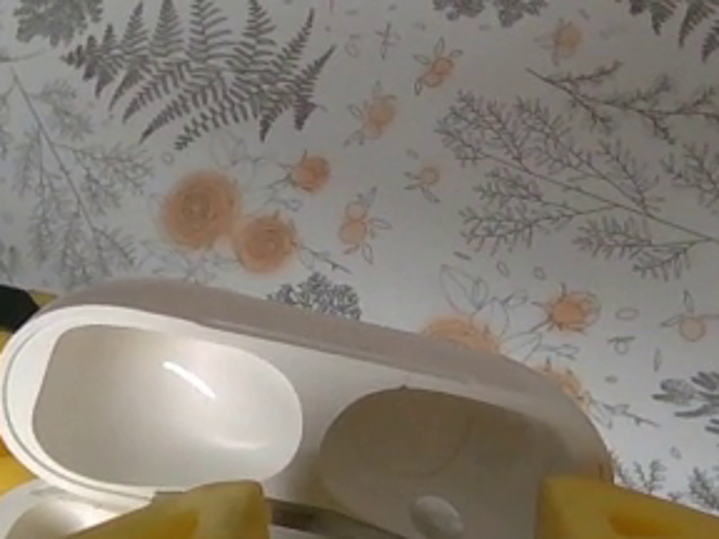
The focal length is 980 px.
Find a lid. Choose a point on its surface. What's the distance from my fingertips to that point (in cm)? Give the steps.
Where the fingertips would meet: at (401, 525), depth ≈ 9.3 cm
Lid: at (141, 390), depth ≈ 9.4 cm
Forward = object depth - fingertip depth = 9.4 - 9.3 = 0.1 cm
Right of the fingertips ≈ -2.5 cm
Down from the fingertips ≈ -1.3 cm
Straight-line distance = sqrt(forward^2 + right^2 + down^2) = sqrt(0.1^2 + (-2.5)^2 + (-1.3)^2) = 2.8 cm
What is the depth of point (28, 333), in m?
0.088
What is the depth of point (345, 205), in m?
0.451
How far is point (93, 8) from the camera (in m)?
0.551
